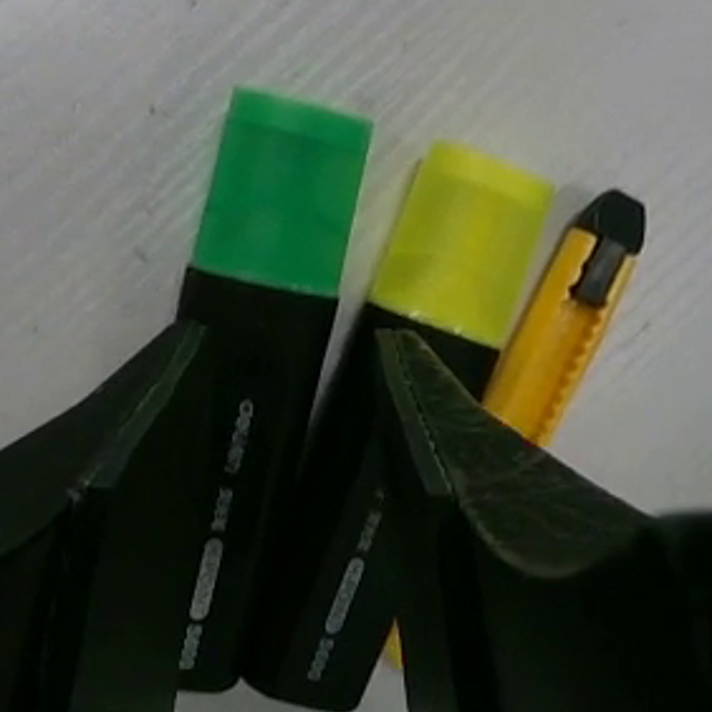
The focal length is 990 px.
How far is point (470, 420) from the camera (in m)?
0.10
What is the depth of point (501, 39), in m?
0.19
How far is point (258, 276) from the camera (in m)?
0.17
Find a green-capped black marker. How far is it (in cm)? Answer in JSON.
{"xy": [284, 193], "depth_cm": 16.6}
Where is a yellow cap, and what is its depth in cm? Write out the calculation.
Position in the image: (453, 273)
Edge pixels: (434, 324), (494, 158)
Size in the image = sqrt((494 - 434)^2 + (324 - 158)^2) = 177 px
Actual size ≈ 3.2 cm
Distance = focal length * actual size / size in the image = 990 * 3.2 / 177 = 17.9 cm
